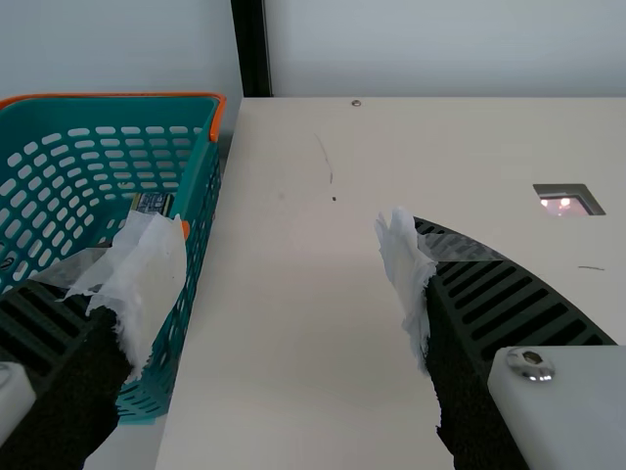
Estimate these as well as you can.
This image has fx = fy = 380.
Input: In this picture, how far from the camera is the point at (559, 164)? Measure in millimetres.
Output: 464 mm
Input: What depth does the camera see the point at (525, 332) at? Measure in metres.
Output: 0.078 m
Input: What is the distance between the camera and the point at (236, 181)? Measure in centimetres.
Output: 44.3 cm
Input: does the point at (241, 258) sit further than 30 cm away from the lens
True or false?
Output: true
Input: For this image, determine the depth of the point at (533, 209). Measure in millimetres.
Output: 417 mm
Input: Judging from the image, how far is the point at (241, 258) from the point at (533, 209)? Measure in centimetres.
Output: 32.0 cm
